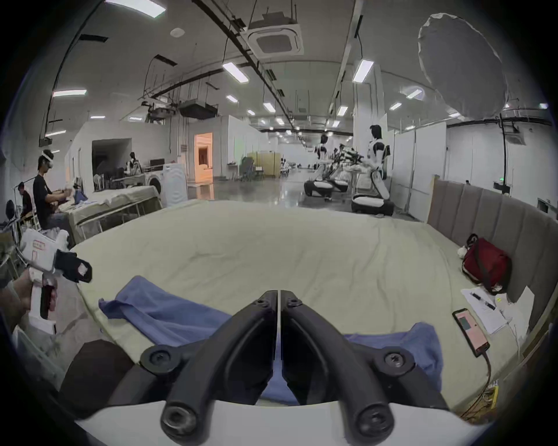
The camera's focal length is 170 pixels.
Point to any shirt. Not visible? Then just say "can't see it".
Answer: <169, 314>
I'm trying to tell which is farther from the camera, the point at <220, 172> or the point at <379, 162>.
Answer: the point at <220, 172>
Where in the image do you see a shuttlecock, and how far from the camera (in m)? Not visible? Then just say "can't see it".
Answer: can't see it
